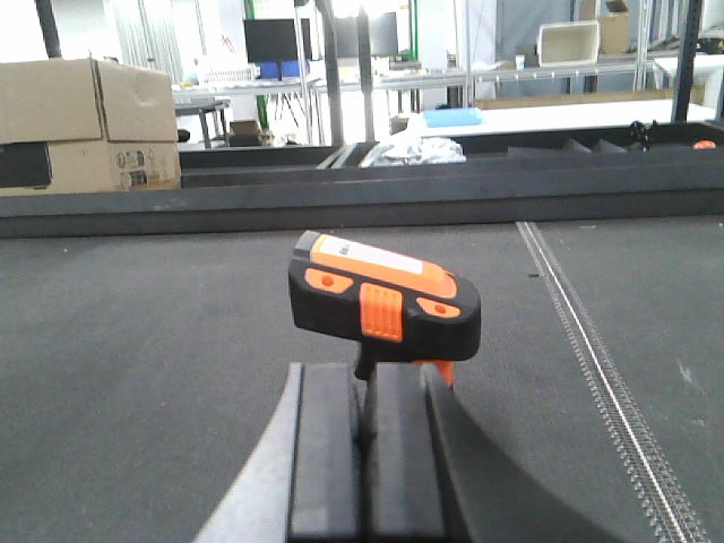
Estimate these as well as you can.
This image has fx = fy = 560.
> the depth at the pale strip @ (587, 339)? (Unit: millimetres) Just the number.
537
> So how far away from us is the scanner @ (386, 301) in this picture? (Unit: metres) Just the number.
0.280
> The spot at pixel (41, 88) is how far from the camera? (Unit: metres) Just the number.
0.934
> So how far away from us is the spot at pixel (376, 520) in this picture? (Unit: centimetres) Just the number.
7.9
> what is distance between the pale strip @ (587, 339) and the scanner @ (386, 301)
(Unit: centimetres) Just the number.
33.4
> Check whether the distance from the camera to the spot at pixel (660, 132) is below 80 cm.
Nope
